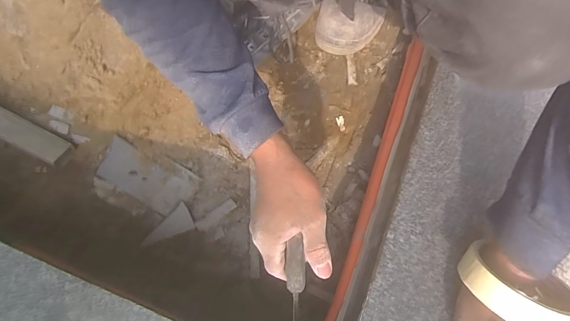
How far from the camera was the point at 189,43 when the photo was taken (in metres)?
0.280

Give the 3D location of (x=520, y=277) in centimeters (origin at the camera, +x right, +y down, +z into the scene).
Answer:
(18.7, 9.3, 25.2)

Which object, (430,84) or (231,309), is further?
(231,309)

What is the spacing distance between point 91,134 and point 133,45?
15.7 centimetres

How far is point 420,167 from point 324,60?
0.305 metres

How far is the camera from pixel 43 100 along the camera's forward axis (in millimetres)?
522

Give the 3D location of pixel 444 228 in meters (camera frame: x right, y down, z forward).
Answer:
(0.165, 0.070, 0.326)

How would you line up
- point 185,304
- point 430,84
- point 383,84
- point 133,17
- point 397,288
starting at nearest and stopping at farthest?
point 133,17 < point 397,288 < point 430,84 < point 185,304 < point 383,84

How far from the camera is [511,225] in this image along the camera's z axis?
10.05 inches

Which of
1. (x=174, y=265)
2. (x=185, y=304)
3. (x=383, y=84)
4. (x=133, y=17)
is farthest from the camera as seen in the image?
(x=383, y=84)

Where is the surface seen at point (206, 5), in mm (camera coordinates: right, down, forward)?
(-73, -143, 293)

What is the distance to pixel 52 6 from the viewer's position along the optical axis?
1.547ft

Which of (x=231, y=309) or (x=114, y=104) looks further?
(x=114, y=104)

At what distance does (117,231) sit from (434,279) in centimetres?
44.4

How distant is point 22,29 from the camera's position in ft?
1.643

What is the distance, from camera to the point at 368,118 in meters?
0.523

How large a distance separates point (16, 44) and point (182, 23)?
440 mm

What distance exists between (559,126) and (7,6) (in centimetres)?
70.7

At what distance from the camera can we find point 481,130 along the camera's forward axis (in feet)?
1.183

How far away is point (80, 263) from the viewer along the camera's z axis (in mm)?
450

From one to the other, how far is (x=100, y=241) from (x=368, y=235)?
15.35 inches

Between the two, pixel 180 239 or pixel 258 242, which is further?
pixel 180 239

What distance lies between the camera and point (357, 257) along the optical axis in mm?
383
